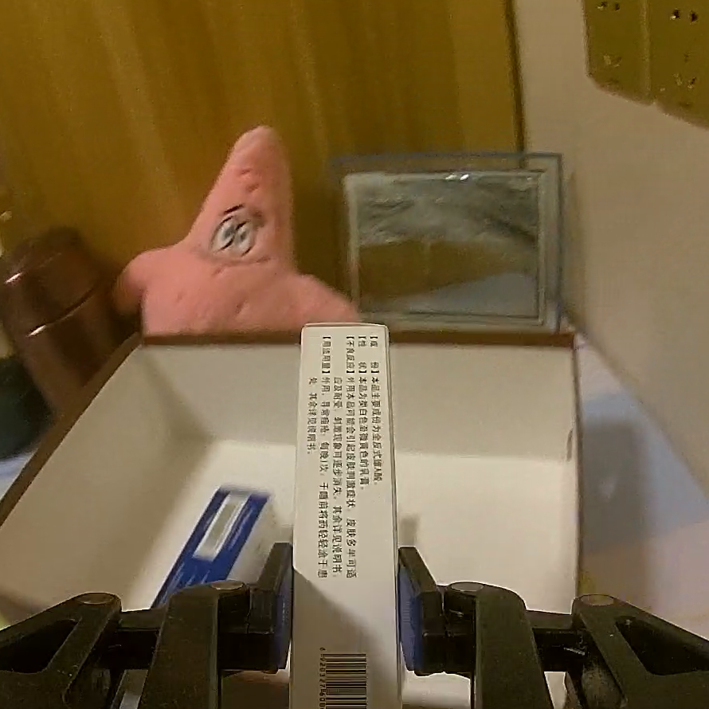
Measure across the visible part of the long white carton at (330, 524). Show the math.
Physical size ≈ 2.3 cm
Opposite edges: (293, 524), (395, 524)
Size in pixels = 395 − 293 = 102 px
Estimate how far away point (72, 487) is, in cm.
39.5
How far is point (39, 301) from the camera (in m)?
0.469
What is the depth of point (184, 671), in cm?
7.1
